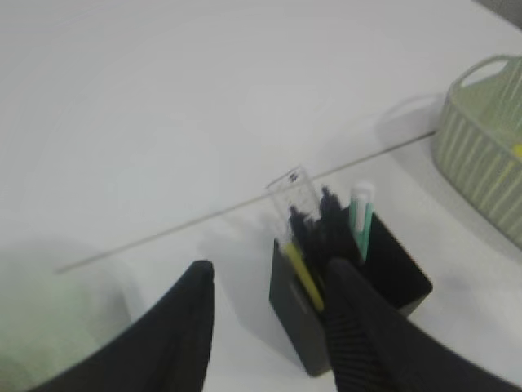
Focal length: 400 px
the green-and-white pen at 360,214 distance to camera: 0.27 m
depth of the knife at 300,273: 0.25 m
